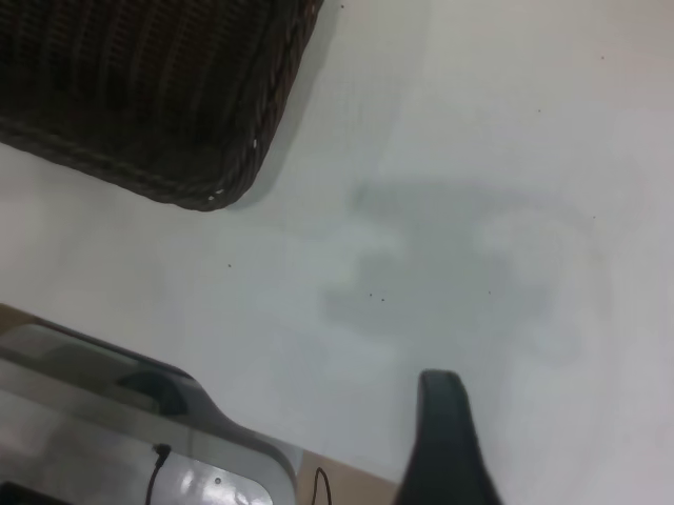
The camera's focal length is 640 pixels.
Query: depth from camera for the spot at pixel (37, 213)
Answer in a sentence.
Result: Measured from the camera, the spot at pixel (37, 213) is 47.6 cm away.
Query: how much behind the spot at pixel (431, 428) is the spot at pixel (601, 227)
Answer in a sentence.
Result: Relative to the camera, the spot at pixel (601, 227) is deeper than the spot at pixel (431, 428) by 37.1 cm.
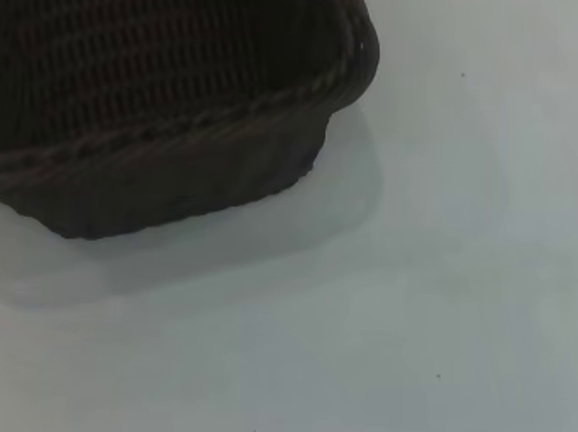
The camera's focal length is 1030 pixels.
Query: depth from camera for the spot at pixel (231, 295)
Answer in a sentence.
Result: Measured from the camera, the spot at pixel (231, 295) is 49.6 cm away.
